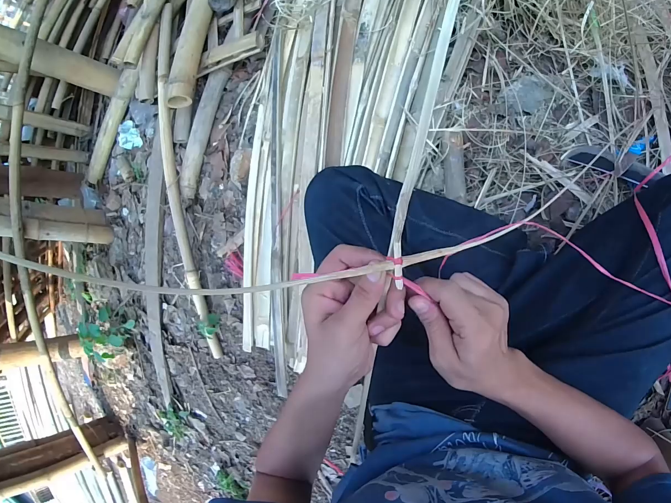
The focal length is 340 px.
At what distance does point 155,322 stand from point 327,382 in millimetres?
870

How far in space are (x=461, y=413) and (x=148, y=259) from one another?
94.4 cm

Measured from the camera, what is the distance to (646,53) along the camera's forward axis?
0.339 meters

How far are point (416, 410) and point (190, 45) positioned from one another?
83.7 centimetres

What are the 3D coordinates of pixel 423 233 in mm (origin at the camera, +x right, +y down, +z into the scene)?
(123, -25, 467)

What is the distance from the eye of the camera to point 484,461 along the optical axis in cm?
27.0

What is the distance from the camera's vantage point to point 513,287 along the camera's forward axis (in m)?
0.415

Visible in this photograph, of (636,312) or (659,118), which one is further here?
(659,118)

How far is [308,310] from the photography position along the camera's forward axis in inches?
10.51

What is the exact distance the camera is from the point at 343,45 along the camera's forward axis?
55.8 centimetres

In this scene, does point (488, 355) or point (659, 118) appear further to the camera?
point (659, 118)

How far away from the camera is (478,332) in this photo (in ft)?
0.765

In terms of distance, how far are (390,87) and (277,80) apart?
0.250 metres

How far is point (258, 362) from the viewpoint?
2.616ft

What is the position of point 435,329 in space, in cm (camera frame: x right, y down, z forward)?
(7.8, 6.3, 25.8)

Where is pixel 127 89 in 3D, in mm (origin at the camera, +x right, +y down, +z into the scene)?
(-697, -483, 848)

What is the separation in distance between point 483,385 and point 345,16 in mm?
647

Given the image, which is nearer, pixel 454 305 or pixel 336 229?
pixel 454 305

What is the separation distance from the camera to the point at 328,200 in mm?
476

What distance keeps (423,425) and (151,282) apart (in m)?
0.906

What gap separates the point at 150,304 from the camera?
0.963 metres
